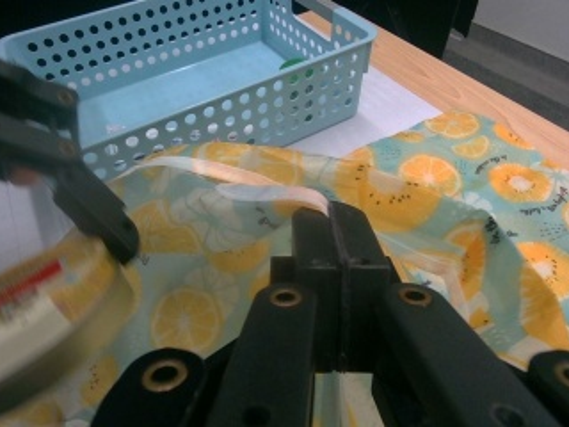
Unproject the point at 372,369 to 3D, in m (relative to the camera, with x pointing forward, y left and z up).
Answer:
(0.080, -0.018, -0.032)

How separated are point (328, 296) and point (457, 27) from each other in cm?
203.3

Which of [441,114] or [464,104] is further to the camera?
[464,104]

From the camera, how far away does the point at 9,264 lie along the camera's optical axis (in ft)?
0.990

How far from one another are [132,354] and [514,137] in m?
0.351

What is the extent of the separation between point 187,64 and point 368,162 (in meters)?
0.265

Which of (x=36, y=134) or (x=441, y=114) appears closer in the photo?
(x=36, y=134)

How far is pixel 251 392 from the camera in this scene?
1.98 inches

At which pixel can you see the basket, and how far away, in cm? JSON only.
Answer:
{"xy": [182, 61], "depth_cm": 45.8}

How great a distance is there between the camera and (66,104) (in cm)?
15.8

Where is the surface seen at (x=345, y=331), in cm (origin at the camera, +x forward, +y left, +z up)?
(8.0, -1.3, -2.5)

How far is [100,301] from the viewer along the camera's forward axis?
12.8 cm

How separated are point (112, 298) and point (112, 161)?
17.0 cm

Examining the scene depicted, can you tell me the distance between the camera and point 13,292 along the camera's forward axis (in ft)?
0.431

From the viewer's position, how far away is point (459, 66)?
61.89 inches

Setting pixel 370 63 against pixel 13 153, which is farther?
pixel 370 63

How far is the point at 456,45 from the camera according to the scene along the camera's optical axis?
168.2 centimetres

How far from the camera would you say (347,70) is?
0.331 m
